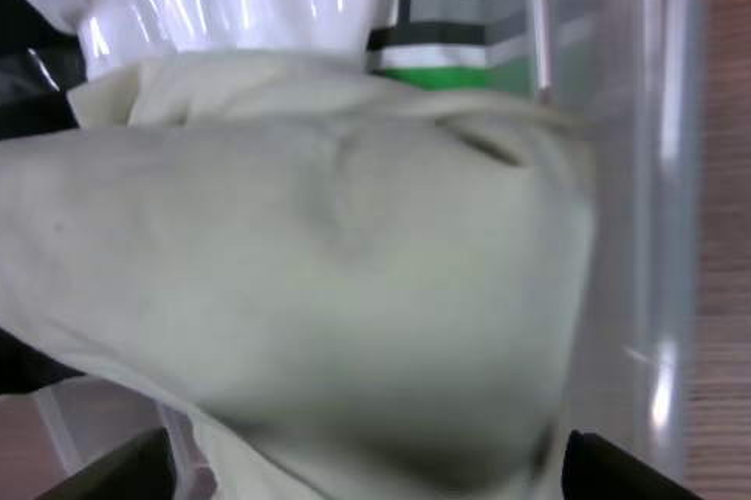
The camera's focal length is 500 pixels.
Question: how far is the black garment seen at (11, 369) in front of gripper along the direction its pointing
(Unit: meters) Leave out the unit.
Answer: 0.094

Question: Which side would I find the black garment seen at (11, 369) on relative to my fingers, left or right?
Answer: left

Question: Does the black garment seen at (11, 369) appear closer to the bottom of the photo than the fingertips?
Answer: no

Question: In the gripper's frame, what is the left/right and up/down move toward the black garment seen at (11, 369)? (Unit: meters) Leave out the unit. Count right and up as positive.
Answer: (-0.151, -0.050)

